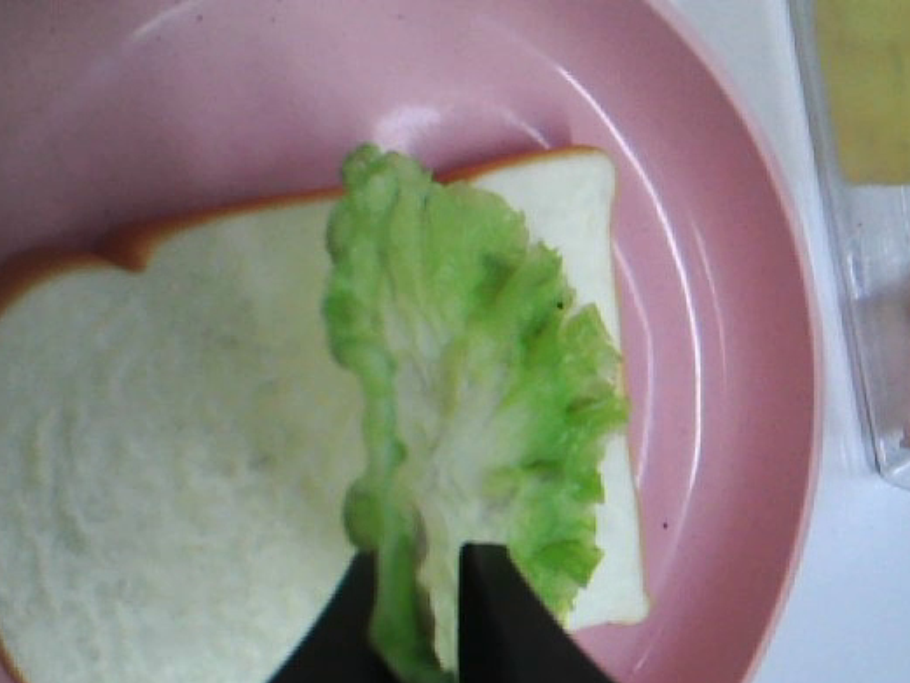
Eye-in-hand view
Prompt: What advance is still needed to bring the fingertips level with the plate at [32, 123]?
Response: It's 2 in.

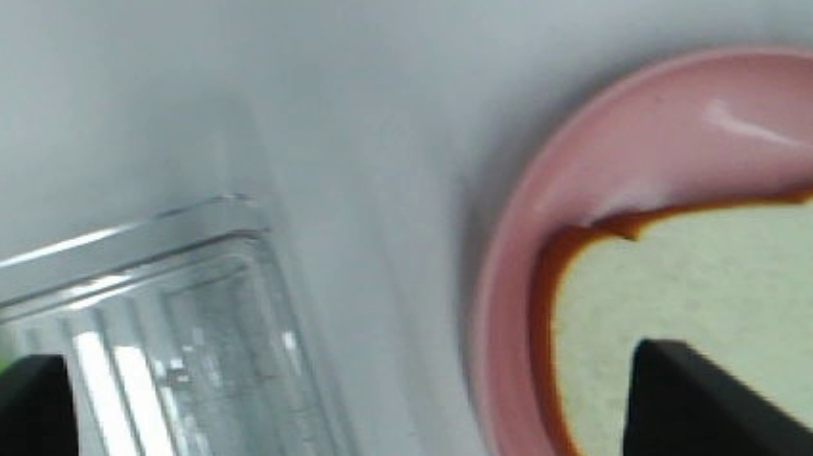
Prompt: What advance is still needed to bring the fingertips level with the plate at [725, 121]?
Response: It's 9 in.

